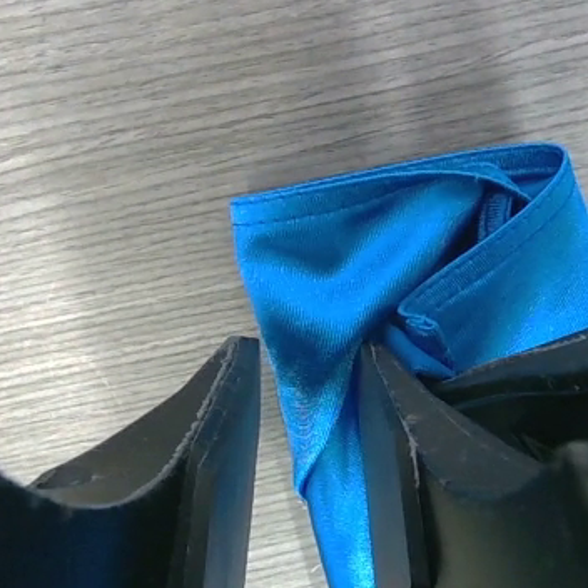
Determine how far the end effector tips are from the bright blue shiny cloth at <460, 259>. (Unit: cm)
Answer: 4.1
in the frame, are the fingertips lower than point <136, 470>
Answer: no
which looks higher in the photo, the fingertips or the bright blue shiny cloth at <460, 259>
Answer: the bright blue shiny cloth at <460, 259>
